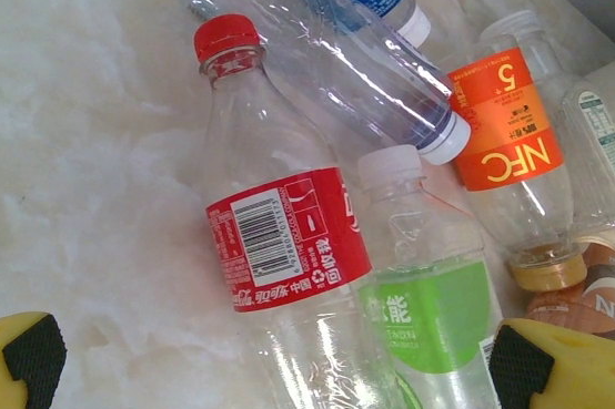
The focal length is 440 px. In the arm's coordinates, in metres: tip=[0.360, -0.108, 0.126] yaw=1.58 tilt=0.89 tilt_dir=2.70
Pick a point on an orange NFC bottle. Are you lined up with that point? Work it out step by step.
Orange NFC bottle: at (502, 125)
Spot straight below the gripper: (150, 328)
Gap right in the image ≈ 0.179 m
Gap up in the image ≈ 0.112 m
Image right, in the arm's axes = (cos(yaw), sin(yaw)) = (cos(1.58), sin(1.58)) = (-0.009, 1.000)
Image up, in the arm's axes = (-sin(yaw), cos(yaw)) = (-1.000, -0.009)
Move = gap right * image right + gap up * image up = 0.179 * (-0.009, 1.000) + 0.112 * (-1.000, -0.009) = (-0.114, 0.178) m
Goal = tip + move = (0.360, -0.108) + (-0.114, 0.178) = (0.246, 0.070) m
Distance to move = sqrt((-0.114)^2 + 0.178^2) = 0.211 m
Lined up (within 0.02 m)? 0.211 >= 0.02, so no
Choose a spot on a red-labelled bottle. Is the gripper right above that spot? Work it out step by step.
Red-labelled bottle: at (285, 243)
Spot straight below the gripper: (150, 328)
Gap right in the image ≈ 0.032 m
Gap up in the image ≈ 0.031 m
Image right, in the arm's axes = (cos(yaw), sin(yaw)) = (cos(1.58), sin(1.58)) = (-0.009, 1.000)
Image up, in the arm's axes = (-sin(yaw), cos(yaw)) = (-1.000, -0.009)
Move = gap right * image right + gap up * image up = 0.032 * (-0.009, 1.000) + 0.031 * (-1.000, -0.009) = (-0.031, 0.032) m
Goal = tip + move = (0.360, -0.108) + (-0.031, 0.032) = (0.329, -0.076) m
Distance to move = sqrt((-0.031)^2 + 0.032^2) = 0.045 m
Lined up (within 0.02 m)? 0.045 >= 0.02, so no
